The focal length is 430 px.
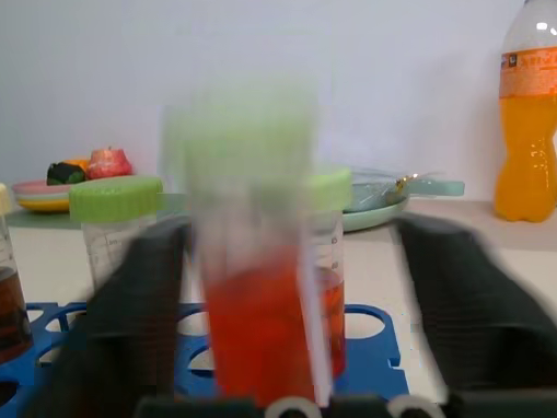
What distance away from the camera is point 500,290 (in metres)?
0.08

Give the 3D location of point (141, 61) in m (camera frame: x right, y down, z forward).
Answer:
(-0.224, -0.240, 0.704)

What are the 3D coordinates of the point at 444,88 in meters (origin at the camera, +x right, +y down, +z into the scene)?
(0.216, -0.157, 0.581)

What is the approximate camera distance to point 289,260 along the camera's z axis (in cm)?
9.7

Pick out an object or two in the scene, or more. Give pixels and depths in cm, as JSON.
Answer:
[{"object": "red tube", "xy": [263, 327], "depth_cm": 10.7}]

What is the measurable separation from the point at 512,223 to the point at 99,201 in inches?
18.12

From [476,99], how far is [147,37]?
49.8 centimetres

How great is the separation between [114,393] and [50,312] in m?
0.18

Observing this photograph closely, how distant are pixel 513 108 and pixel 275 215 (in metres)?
0.47

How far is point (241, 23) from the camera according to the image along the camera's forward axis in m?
0.64

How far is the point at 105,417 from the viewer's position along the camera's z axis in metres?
0.07

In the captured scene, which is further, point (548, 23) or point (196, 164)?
point (548, 23)

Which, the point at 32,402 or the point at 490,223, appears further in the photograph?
the point at 490,223

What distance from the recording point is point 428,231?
102 millimetres

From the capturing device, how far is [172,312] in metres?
0.09

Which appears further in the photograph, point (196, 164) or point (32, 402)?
point (196, 164)

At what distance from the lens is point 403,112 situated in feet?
1.98

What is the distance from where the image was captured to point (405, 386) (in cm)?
15.7
